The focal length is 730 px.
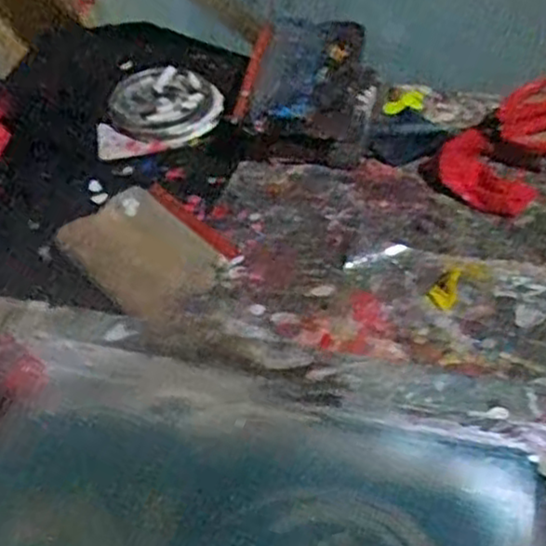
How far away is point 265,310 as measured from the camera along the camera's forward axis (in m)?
0.570

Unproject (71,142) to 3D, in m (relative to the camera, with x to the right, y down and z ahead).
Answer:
(-0.189, -0.122, 0.721)

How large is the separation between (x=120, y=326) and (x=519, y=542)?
29.7 centimetres

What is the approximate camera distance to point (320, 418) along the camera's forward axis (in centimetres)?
48.7

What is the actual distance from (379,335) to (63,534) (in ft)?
0.832

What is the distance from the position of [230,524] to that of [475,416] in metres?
0.168

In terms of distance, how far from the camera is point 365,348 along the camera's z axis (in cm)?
53.1

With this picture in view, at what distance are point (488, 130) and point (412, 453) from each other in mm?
319

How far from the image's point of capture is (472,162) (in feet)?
2.076

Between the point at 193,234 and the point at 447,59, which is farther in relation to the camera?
the point at 447,59

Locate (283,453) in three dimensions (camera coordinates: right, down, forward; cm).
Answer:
(0.7, 12.0, 48.0)

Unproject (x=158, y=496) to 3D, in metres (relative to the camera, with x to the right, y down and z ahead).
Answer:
(-0.073, 0.145, 0.472)

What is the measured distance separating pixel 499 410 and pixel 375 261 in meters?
0.181

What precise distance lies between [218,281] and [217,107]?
23.8cm

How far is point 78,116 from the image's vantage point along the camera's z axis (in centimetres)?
74.3

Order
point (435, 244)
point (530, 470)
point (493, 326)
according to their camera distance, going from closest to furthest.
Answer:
1. point (530, 470)
2. point (493, 326)
3. point (435, 244)

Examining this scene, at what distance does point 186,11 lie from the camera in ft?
2.700

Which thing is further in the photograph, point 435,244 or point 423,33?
point 423,33

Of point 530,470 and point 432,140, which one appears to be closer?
point 530,470

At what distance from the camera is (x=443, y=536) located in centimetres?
43.0

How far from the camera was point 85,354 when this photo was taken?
522 millimetres

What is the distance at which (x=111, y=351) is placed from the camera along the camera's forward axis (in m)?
0.515

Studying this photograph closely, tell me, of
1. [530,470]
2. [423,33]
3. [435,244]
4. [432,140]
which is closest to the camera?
[530,470]
